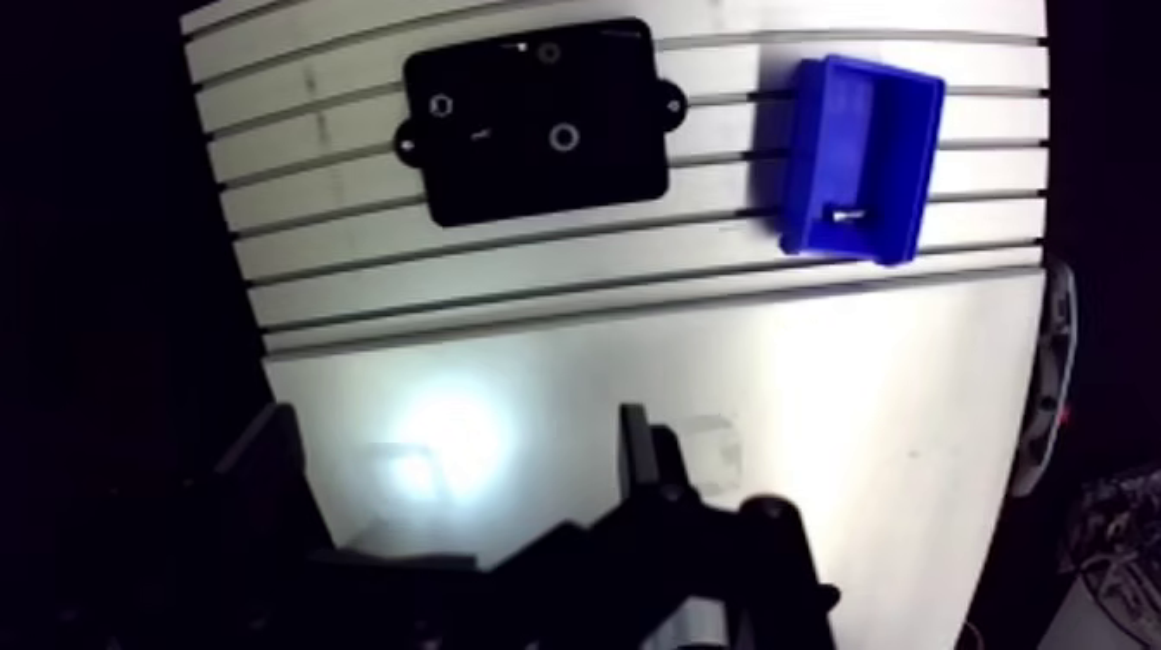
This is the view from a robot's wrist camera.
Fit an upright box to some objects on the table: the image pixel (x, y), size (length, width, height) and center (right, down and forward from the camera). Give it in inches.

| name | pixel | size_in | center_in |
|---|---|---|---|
| blue plastic bin | [864, 135] | [6.5, 4.5, 2.8] | [8.7, -5.3, 19.3] |

